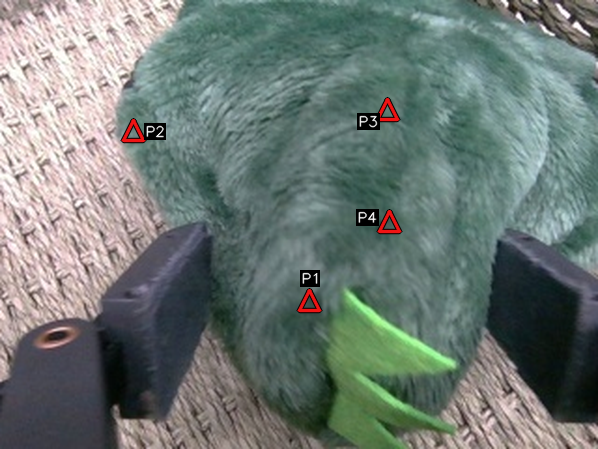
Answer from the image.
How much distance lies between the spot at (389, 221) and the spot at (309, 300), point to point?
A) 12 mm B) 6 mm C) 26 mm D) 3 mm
C)
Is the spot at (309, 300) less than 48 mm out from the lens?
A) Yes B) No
B)
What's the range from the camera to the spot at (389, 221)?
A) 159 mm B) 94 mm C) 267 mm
B)
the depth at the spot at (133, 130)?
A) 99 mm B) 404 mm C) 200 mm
A)
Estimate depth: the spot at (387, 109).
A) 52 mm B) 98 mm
B)
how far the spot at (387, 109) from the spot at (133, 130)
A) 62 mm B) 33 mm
A)
